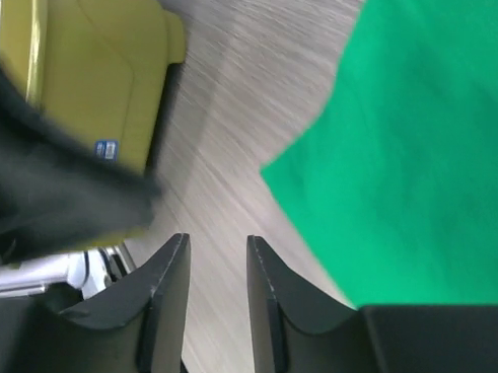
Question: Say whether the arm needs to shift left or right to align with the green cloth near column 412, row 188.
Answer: Right.

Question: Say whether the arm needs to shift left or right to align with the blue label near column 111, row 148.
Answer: Left.

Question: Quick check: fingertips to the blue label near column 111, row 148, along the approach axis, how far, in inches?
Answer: The blue label near column 111, row 148: 10.0 inches.

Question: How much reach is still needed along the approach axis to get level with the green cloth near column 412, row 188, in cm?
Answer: Close to 5.8 centimeters.

